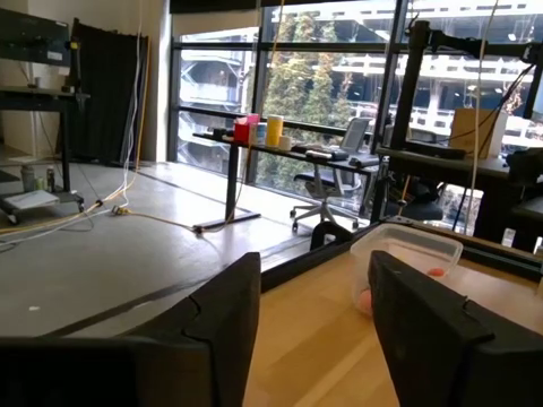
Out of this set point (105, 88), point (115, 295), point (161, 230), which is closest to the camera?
point (115, 295)

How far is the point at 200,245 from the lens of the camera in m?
2.66

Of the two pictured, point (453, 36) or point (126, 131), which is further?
point (126, 131)

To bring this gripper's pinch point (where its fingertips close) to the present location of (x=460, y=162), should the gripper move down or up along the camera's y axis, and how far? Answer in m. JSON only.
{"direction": "up", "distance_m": 0.136}

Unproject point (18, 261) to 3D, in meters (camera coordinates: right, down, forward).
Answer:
(-1.472, 0.340, 2.163)

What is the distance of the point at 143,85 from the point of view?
14.746ft

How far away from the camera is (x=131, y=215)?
10.185 feet

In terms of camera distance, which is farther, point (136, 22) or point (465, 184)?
point (136, 22)

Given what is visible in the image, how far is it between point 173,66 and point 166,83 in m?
0.27

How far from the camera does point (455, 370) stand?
0.06m

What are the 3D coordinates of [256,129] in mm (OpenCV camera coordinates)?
(-100, -497, 2477)

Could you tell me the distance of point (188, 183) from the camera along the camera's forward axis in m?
4.20

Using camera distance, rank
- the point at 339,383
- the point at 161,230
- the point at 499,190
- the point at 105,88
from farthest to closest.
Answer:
the point at 105,88 > the point at 161,230 > the point at 499,190 > the point at 339,383

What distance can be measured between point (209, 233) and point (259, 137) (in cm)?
90.4

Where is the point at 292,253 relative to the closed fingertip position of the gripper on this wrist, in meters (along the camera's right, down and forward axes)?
(0.142, 0.351, 2.591)

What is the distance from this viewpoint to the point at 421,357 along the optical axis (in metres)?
0.07

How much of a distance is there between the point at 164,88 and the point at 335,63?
2.30 metres

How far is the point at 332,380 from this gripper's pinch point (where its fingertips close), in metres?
0.28

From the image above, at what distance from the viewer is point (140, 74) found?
14.602 ft

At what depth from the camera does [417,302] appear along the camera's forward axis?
2.84 inches

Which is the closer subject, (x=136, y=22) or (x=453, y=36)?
(x=453, y=36)

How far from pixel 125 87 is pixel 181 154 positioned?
1.04m

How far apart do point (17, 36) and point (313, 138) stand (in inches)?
98.04

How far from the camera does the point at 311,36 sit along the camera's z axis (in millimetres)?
3611

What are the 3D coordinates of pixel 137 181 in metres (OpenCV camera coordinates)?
(-1.468, -0.241, 4.070)

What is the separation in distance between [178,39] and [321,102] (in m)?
2.23

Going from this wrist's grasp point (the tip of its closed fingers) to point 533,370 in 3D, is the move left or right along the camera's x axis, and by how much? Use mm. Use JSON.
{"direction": "right", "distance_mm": 18}
